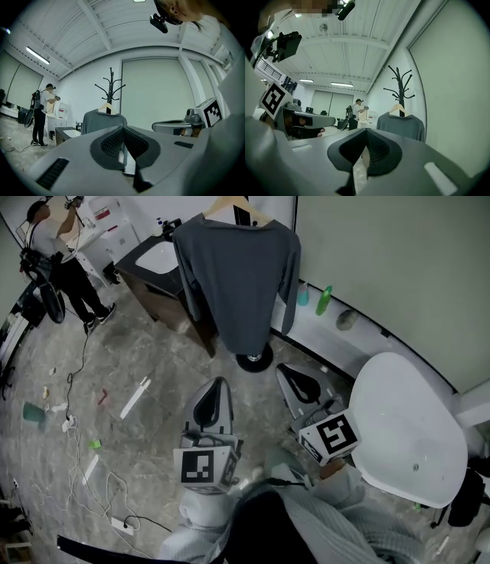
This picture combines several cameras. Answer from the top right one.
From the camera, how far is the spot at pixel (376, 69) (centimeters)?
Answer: 255.0 centimeters.
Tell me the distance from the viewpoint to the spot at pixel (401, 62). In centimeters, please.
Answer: 112.5 centimeters.
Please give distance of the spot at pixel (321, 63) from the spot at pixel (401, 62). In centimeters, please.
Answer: 320.3 centimeters.
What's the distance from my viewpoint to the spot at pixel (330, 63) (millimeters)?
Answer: 2280 millimeters.
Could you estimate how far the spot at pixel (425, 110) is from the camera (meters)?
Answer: 0.689 meters.
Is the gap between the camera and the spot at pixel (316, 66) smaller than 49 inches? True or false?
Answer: False.
